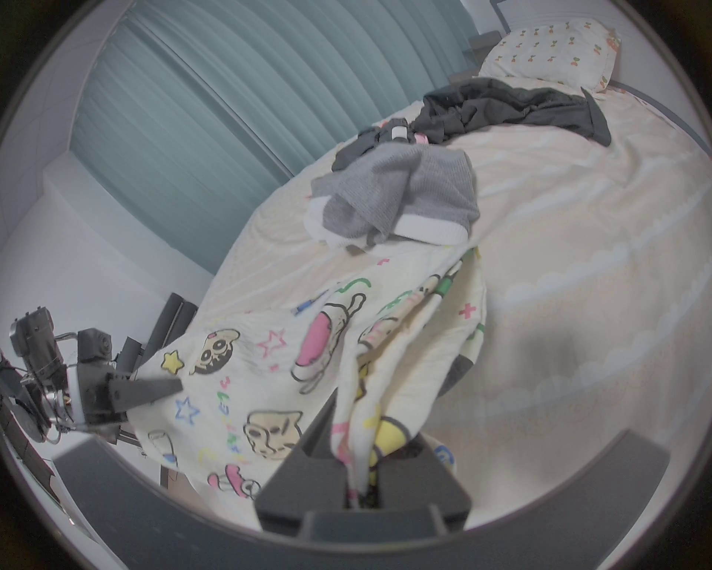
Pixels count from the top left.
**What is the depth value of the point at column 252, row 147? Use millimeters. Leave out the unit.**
1113

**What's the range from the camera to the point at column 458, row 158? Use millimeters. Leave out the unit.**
180

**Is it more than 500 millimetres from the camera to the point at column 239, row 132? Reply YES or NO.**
YES

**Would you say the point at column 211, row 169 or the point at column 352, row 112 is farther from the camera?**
point at column 211, row 169

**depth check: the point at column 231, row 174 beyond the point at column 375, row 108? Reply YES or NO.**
YES

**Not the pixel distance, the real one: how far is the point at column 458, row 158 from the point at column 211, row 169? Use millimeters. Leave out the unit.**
1814

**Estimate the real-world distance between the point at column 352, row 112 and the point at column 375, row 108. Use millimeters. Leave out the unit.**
155

